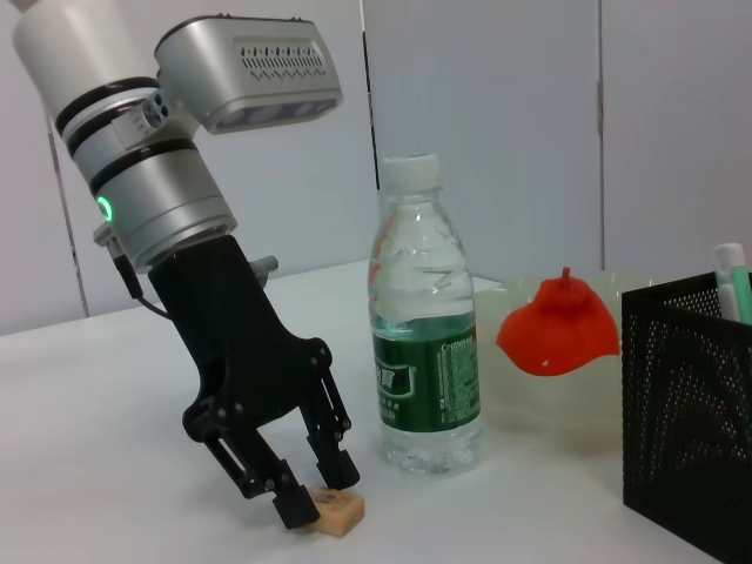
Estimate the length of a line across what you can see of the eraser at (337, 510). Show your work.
Real span ≈ 2.4 cm
Endpoints: (336, 536), (338, 490)
Span in pixels = √((338 - 336)² + (536 - 490)²) = 46 px
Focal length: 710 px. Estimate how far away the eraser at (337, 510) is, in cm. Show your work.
Distance from the camera = focal length × real span / span in pixels = 710 × 2.4 / 46 = 37.0 cm
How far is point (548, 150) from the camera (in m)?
0.723
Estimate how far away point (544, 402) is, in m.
0.432
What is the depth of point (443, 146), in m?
0.875
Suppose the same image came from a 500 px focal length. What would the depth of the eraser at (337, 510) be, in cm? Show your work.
Distance from the camera = focal length × real span / span in pixels = 500 × 2.4 / 46 = 26.1 cm
